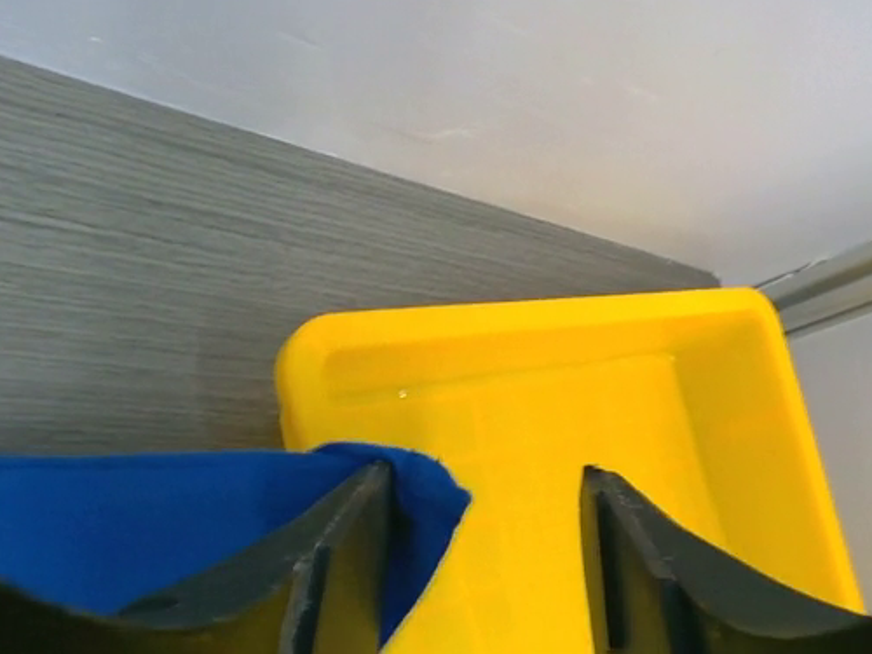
### What horizontal direction, left or right, takes the blue cloth at x=91, y=532 to the yellow bin at x=668, y=389 in this picture?
Right.

### The blue cloth at x=91, y=532 stays where it is. Does the yellow bin at x=668, y=389 need to move up or down in the image to get there?
Down.

### i need to know: does the yellow bin at x=668, y=389 go farther from the camera or closer to the camera when it's moved to the blue cloth at x=91, y=532?
Closer.

